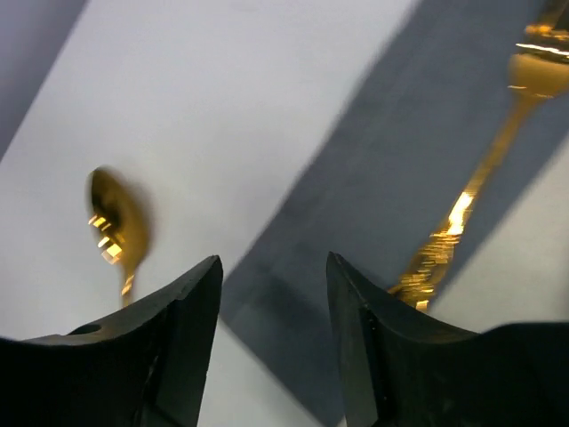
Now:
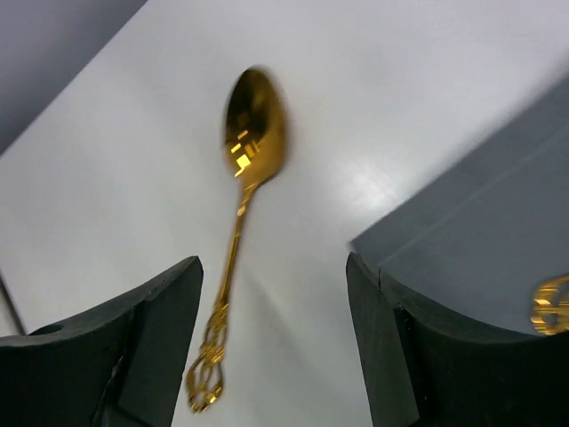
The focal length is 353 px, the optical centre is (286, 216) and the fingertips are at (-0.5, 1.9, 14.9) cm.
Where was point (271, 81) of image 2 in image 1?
[115, 179]
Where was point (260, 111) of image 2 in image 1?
[112, 207]
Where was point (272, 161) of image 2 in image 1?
[138, 247]
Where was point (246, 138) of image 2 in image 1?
[109, 230]
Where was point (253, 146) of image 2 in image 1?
[118, 237]
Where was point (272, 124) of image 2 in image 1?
[127, 217]
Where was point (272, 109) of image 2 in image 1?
[123, 204]
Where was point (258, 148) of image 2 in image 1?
[122, 238]
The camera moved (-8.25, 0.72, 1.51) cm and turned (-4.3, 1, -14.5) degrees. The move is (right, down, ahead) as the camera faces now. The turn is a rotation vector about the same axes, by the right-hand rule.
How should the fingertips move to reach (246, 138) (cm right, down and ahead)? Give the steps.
In image 1: (109, 230)
Lens distortion: small
Corrected for the turn = (109, 230) rotated by (4.3, -1, 14.5) degrees = (106, 158)
Disparity in x = 106 - 246 = -140 px
Pixels from centre = 106 - 286 = -180 px
Depth = (focal length × move right - pixels from centre × move ahead) / disparity = (353 × (-8.25) - (-180) × 1.51) / (-140) = (-2912.25 - (-271.8)) / (-140) = -2640.45 / (-140) = 18.9 cm
Right of the camera = (x - centre x) × depth / focal length = (246 - 286) × 18.9 / 353 = -2.1 cm
Down from the camera = (y - centre y) × depth / focal length = (138 - 216) × 18.9 / 353 = -4.2 cm
Offset = (right, down, depth) - fingertips = (-2.1, -4.2, 18.9) - (-0.5, 1.9, 14.9) = (-1.6, -6.1, 4.0) cm
Between the fingers? no
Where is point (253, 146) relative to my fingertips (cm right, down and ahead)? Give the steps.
In image 1: (118, 237)
Lens distortion: small
Corrected for the turn = (118, 237) rotated by (4.3, -1, 14.5) degrees = (113, 167)
Disparity in x = 113 - 253 = -140 px
Pixels from centre = 113 - 286 = -173 px
Depth = (focal length × move right - pixels from centre × move ahead) / disparity = (353 × (-8.25) - (-173) × 1.51) / (-140) = (-2912.25 - (-261.23)) / (-140) = -2651.02 / (-140) = 18.9 cm
Right of the camera = (x - centre x) × depth / focal length = (253 - 286) × 18.9 / 353 = -1.8 cm
Down from the camera = (y - centre y) × depth / focal length = (146 - 216) × 18.9 / 353 = -3.7 cm
Offset = (right, down, depth) - fingertips = (-1.8, -3.7, 18.9) - (-0.5, 1.9, 14.9) = (-1.3, -5.6, 4.0) cm
Between the fingers? no
